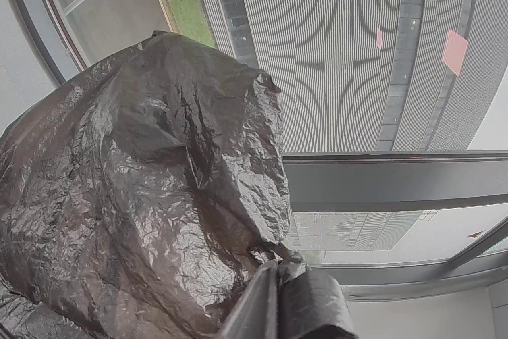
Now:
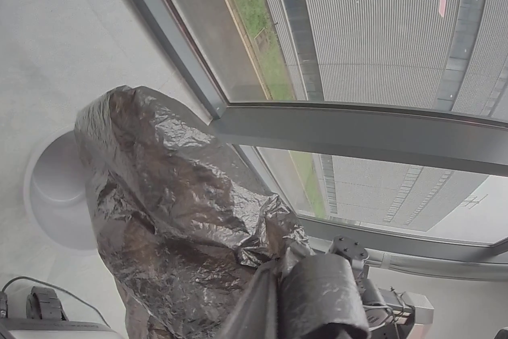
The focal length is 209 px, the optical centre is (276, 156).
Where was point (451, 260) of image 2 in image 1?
[410, 282]
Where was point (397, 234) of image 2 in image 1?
[350, 266]
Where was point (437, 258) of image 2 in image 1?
[395, 283]
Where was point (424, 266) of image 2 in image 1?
[384, 292]
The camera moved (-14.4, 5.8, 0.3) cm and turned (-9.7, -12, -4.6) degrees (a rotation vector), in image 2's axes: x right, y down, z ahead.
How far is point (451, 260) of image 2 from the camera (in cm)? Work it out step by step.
Same point in image 1: (410, 282)
Lens distortion: too large to triangulate
Depth by eye: about 141.6 cm
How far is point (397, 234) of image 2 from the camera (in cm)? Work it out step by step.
Same point in image 1: (350, 266)
Lens distortion: too large to triangulate
Depth by eye: about 166.0 cm
